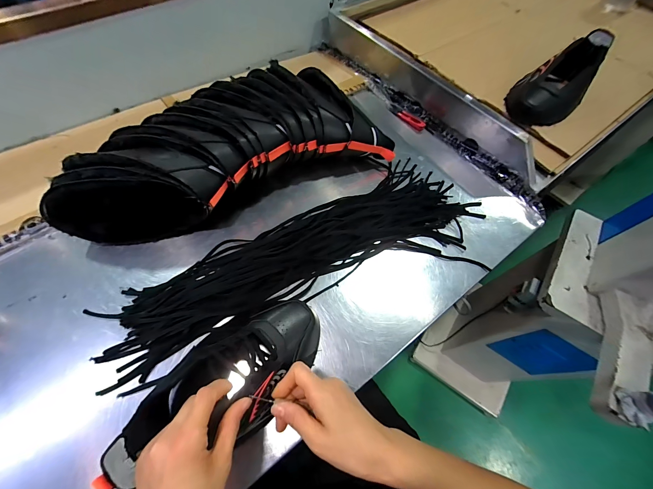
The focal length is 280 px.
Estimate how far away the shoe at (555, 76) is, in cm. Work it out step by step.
Edges: (507, 113), (614, 37)
Physical size across the view ≈ 27.3 cm
Size in the image = √((614 − 507)² + (113 − 37)²) = 131 px
Depth = focal length × physical size / size in the image = 280 × 27.3 / 131 = 58.4 cm
